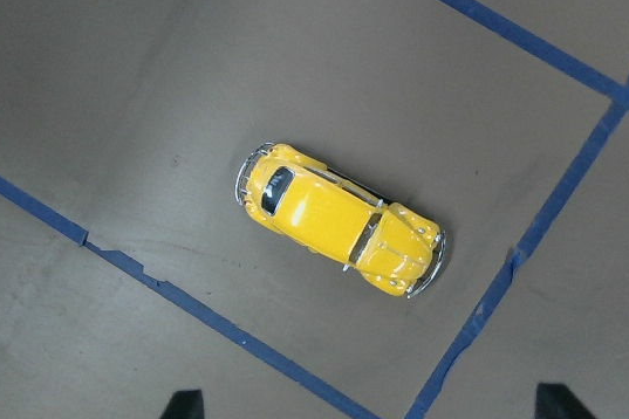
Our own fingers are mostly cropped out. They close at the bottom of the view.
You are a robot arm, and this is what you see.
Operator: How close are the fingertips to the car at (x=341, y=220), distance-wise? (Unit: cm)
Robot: 13.8 cm.
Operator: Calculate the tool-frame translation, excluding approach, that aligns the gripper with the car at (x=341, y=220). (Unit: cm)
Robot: Left 0.5 cm / up 3.6 cm.
